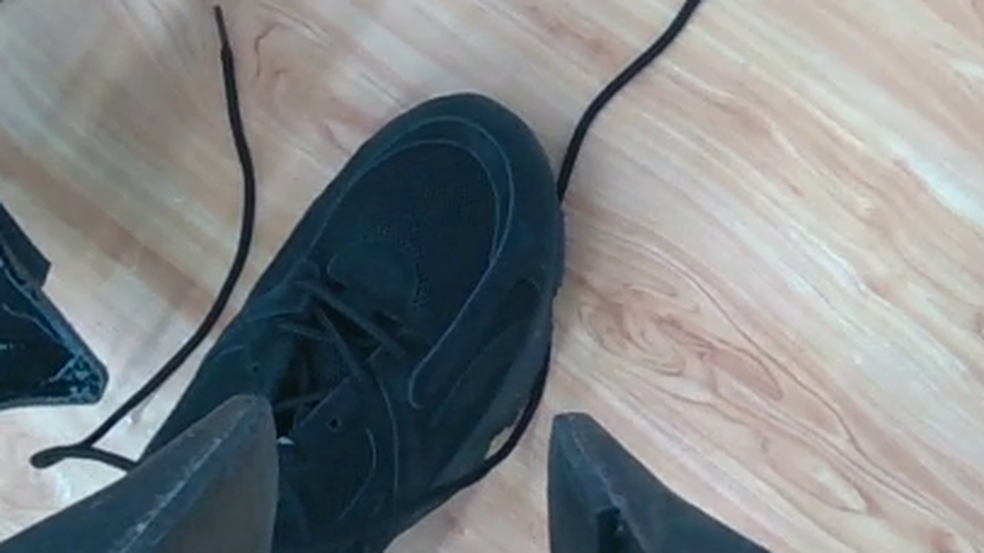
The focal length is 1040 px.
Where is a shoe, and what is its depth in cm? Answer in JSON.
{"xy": [391, 328], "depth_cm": 33.8}
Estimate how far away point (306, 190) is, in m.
0.42
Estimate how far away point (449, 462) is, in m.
0.37
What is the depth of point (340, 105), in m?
0.42
